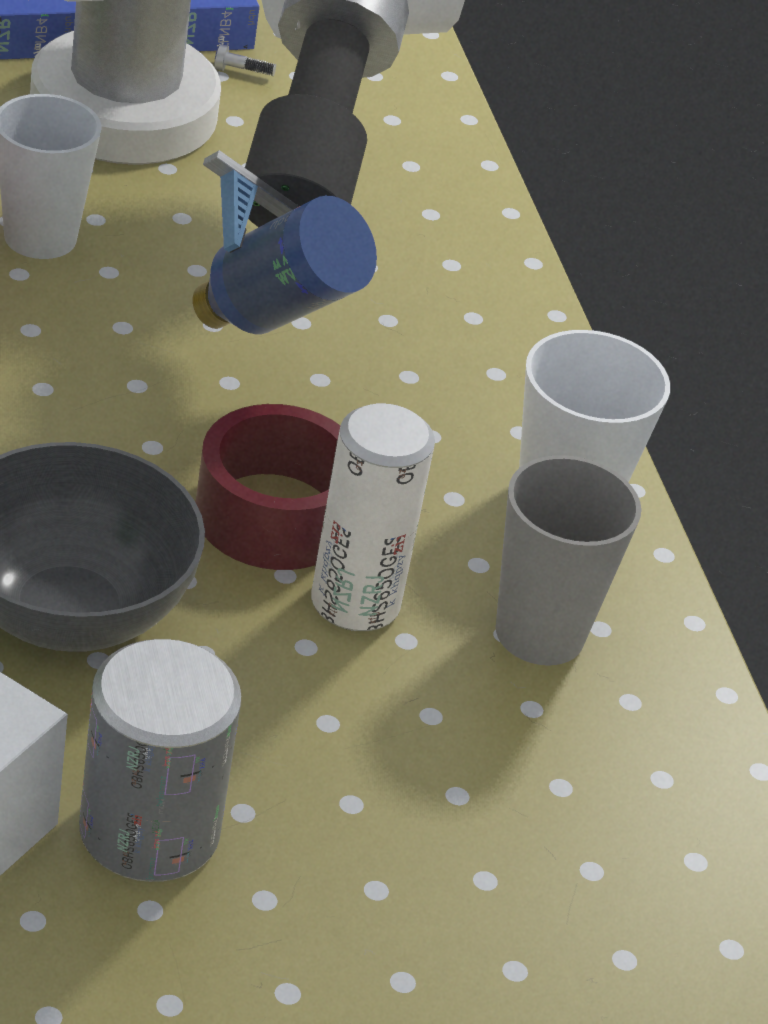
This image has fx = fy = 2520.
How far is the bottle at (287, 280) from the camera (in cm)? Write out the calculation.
Real size ≈ 5.9 cm
Endpoints: (260, 226), (305, 315)
Size in the image = √((305 − 260)² + (315 − 226)²) = 100 px
Depth = focal length × real size ÷ size in the image = 2520 × 5.9 ÷ 100 = 148.7 cm
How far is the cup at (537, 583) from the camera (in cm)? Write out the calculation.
Real size ≈ 12.1 cm
Endpoints: (508, 650), (592, 461)
Size in the image = √((592 − 508)² + (650 − 461)²) = 207 px
Depth = focal length × real size ÷ size in the image = 2520 × 12.1 ÷ 207 = 147.3 cm
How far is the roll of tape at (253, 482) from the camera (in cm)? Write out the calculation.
Real size ≈ 7.7 cm
Endpoints: (199, 473), (327, 495)
Size in the image = √((327 − 199)² + (495 − 473)²) = 130 px
Depth = focal length × real size ÷ size in the image = 2520 × 7.7 ÷ 130 = 149.3 cm
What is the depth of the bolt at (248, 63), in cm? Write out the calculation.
Real size ≈ 4.6 cm
Endpoints: (215, 55), (275, 70)
Size in the image = √((275 − 215)² + (70 − 55)²) = 62 px
Depth = focal length × real size ÷ size in the image = 2520 × 4.6 ÷ 62 = 187.0 cm
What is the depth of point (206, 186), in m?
1.771
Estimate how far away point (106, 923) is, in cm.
127.3
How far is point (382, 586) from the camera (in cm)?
143.2
